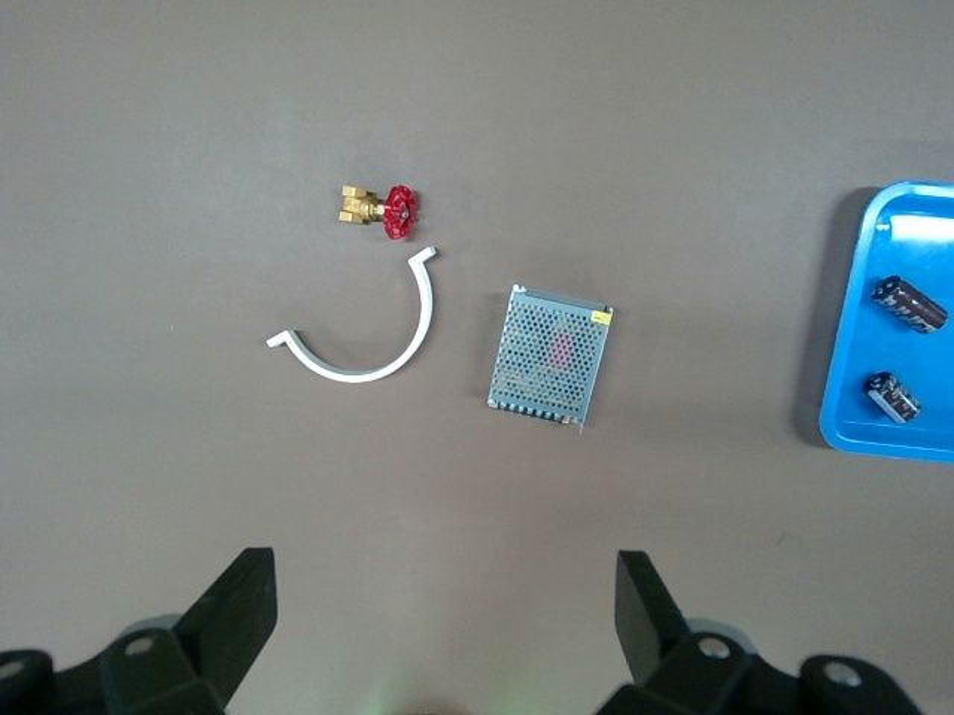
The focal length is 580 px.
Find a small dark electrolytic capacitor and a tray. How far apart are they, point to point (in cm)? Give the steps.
Small dark electrolytic capacitor: pixel (886, 391), depth ≈ 56.4 cm
Tray: pixel (905, 237), depth ≈ 55.8 cm
Offset across the image ≈ 15.1 cm
Depth offset = 56.4 - 55.8 = 0.6 cm
Distance = √(offset across the image² + depth offset²) = √(15.1² + 0.6²) = 15.1 cm
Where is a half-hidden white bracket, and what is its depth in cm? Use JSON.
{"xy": [289, 338], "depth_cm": 59.5}
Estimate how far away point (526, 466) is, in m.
0.631
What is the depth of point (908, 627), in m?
0.641
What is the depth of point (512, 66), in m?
0.553
